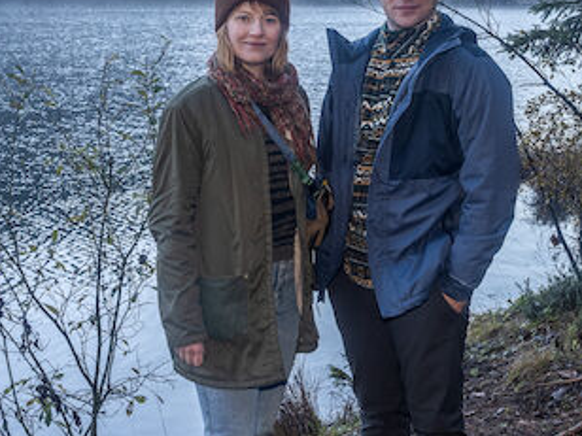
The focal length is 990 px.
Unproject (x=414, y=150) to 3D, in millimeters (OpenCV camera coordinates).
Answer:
(419, -229, 3344)

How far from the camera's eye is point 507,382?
7.18 metres

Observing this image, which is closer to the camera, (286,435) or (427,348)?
(427,348)

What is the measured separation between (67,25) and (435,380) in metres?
38.0

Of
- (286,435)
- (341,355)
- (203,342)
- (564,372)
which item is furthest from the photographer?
(341,355)

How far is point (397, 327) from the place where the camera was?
345 cm

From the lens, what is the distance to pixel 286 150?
11.1 feet

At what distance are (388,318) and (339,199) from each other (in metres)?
0.46

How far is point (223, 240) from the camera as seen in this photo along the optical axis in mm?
3311

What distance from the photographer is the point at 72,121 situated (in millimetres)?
20358

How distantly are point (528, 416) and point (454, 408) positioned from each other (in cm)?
311

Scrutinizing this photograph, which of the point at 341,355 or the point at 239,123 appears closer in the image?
the point at 239,123

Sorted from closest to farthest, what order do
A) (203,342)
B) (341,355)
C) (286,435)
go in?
(203,342) < (286,435) < (341,355)

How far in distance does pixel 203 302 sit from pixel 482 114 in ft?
3.65

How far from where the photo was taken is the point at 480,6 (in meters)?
6.94

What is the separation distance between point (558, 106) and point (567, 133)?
349 millimetres

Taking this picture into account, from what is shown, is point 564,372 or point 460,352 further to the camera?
point 564,372

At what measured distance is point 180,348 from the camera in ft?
10.7

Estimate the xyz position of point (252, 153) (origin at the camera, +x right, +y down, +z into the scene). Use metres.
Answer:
(-0.13, -0.21, 3.34)

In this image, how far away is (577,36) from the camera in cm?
709

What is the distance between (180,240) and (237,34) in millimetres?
727

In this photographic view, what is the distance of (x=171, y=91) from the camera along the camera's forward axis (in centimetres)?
2205

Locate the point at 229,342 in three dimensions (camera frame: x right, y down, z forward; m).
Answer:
(-0.20, 0.42, 3.34)
